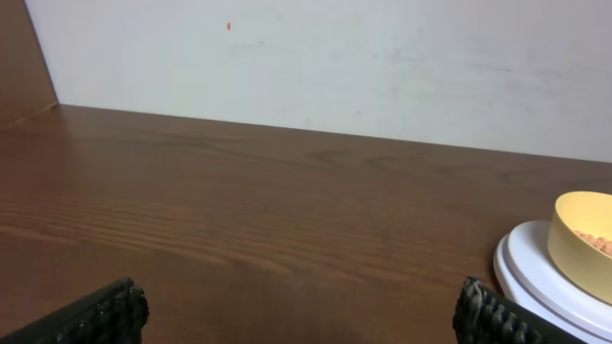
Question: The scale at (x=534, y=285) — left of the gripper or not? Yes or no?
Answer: No.

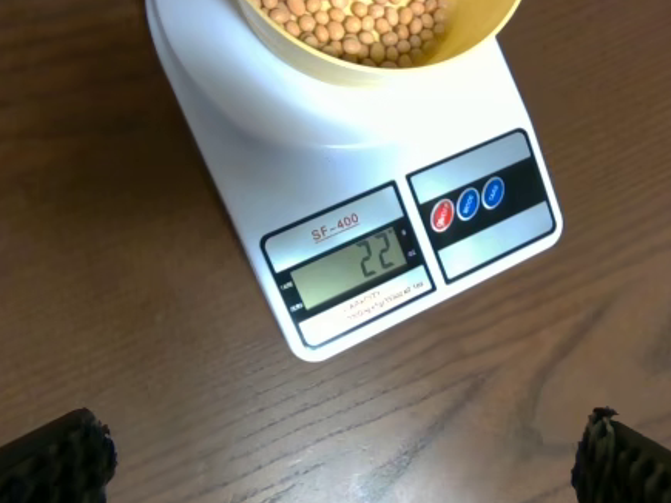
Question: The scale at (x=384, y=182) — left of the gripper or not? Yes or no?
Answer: No.

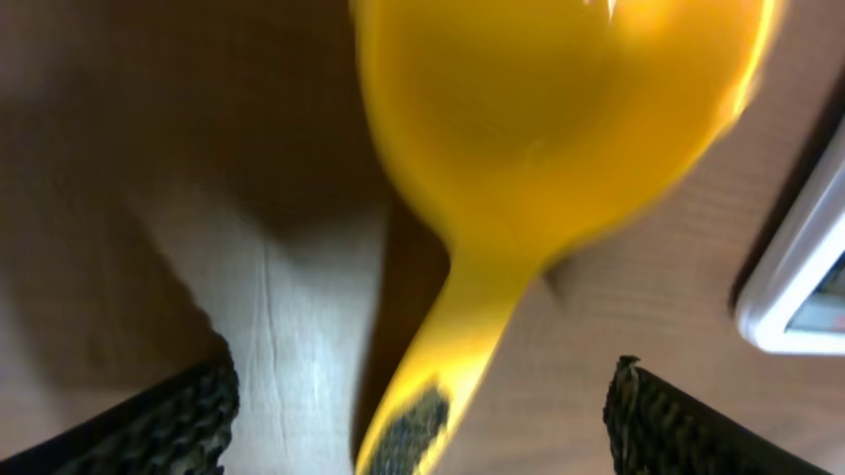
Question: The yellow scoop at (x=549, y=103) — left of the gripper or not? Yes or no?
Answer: No.

